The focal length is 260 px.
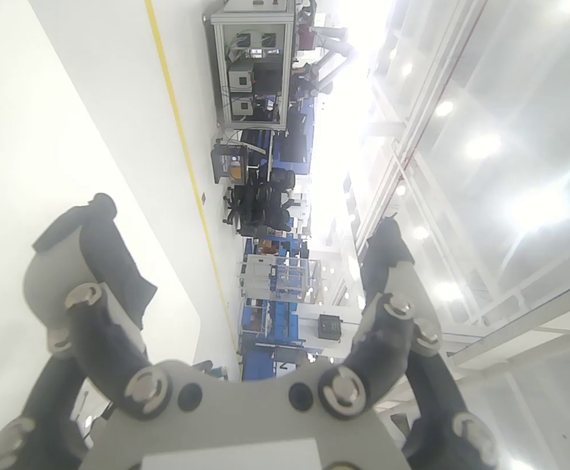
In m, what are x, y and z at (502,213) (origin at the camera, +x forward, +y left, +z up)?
(4.388, -3.257, 0.376)

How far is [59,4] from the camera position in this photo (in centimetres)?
84.4

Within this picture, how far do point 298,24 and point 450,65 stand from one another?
363.7 cm

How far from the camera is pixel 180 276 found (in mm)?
2426

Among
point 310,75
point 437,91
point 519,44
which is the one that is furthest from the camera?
point 437,91

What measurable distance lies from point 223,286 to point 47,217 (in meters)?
4.28

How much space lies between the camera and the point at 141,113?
1479 millimetres

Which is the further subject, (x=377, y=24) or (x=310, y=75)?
(x=377, y=24)

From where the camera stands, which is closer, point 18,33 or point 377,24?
point 18,33

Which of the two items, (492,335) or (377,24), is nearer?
(492,335)

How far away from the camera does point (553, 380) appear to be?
417.4 cm

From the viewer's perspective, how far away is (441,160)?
542.4 centimetres

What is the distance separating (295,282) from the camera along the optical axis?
655.2 centimetres

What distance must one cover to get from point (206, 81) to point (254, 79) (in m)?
0.69

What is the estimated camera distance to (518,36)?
13.224 ft

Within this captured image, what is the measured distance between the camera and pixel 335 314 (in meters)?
6.58

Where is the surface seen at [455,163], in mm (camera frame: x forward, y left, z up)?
(5117, -3093, 1363)

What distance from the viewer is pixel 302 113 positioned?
12.392ft

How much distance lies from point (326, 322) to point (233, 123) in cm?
500.3

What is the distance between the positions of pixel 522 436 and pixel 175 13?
6.62m

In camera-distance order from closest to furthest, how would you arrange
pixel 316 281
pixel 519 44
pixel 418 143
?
pixel 519 44 < pixel 418 143 < pixel 316 281

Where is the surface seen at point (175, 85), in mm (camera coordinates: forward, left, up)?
(1898, 893, 1222)

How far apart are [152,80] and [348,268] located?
20.269 feet
